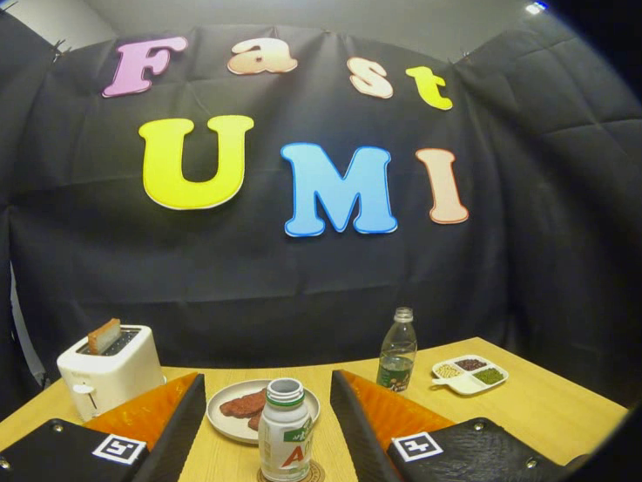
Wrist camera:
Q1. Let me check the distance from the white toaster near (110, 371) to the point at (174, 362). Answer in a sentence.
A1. As the crow flies, the white toaster near (110, 371) to the point at (174, 362) is 16.1 in.

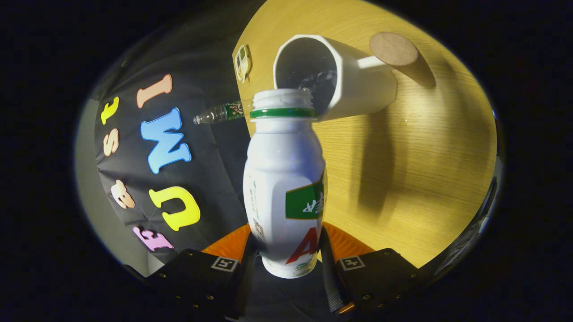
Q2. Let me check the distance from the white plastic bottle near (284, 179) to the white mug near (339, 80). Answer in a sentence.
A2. As the crow flies, the white plastic bottle near (284, 179) to the white mug near (339, 80) is 3.1 in.

